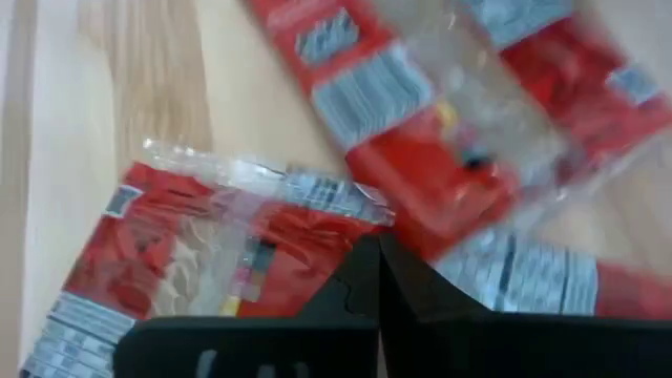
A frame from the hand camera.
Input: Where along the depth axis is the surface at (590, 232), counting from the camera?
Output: 11 cm
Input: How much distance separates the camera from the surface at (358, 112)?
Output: 12 cm
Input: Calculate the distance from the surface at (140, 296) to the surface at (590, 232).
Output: 16 cm
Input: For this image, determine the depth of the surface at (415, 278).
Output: 7 cm
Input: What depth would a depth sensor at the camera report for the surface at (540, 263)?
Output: 11 cm
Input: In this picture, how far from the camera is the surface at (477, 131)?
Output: 12 cm
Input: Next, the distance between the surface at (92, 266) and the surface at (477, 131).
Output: 15 cm
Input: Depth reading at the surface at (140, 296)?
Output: 12 cm
